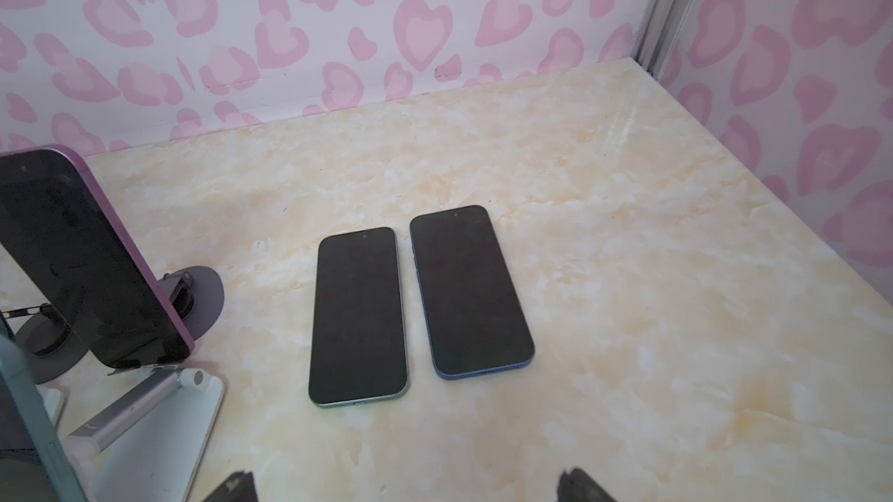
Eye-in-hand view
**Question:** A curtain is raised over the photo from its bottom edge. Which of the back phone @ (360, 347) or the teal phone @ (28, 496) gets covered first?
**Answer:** The teal phone.

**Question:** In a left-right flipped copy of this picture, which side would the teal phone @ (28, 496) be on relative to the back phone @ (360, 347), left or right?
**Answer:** Right.

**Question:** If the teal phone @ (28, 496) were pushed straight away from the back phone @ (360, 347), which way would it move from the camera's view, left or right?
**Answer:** Left.

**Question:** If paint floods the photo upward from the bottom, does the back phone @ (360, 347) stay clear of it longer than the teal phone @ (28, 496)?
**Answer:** Yes.

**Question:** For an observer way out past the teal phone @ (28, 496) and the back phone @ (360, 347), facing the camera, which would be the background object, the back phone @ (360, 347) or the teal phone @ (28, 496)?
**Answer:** The teal phone.

